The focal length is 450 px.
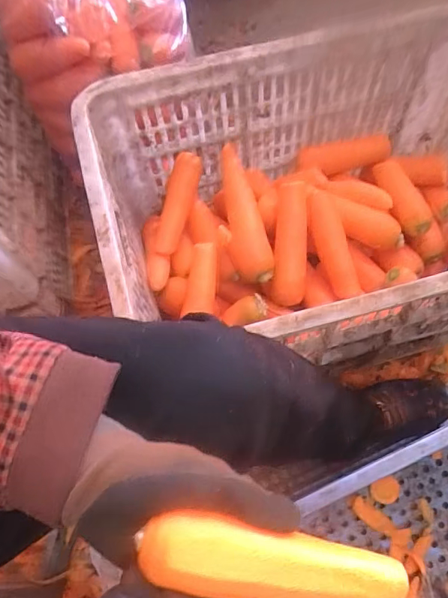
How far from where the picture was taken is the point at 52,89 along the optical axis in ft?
2.250

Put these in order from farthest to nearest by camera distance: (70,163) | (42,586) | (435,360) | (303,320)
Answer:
(70,163) > (435,360) > (42,586) > (303,320)

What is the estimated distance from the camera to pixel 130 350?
293 mm

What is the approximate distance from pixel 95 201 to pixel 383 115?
0.444m

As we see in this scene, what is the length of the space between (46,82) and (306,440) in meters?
0.589

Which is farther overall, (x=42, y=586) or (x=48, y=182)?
(x=48, y=182)

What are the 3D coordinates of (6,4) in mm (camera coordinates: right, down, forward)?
(-284, -380, 696)

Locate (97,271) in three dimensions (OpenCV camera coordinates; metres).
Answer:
(-0.208, -0.036, 0.783)

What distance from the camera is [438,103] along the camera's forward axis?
0.686m

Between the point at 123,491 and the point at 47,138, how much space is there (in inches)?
27.21

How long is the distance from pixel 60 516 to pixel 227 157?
1.726 ft

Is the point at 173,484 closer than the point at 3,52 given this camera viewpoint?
Yes

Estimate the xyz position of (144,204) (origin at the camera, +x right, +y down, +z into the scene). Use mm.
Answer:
(-119, -137, 740)

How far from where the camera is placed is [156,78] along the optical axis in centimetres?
57.5

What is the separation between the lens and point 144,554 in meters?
0.222

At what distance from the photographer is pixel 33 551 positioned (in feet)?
2.056

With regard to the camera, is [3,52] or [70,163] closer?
[3,52]

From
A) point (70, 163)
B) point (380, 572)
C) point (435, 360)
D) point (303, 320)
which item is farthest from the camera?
point (70, 163)

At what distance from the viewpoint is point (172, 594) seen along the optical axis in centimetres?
22.4

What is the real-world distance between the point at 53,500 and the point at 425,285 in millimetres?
374

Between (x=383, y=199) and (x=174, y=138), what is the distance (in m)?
0.300

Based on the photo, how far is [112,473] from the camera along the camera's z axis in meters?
0.239

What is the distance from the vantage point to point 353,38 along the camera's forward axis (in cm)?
56.5
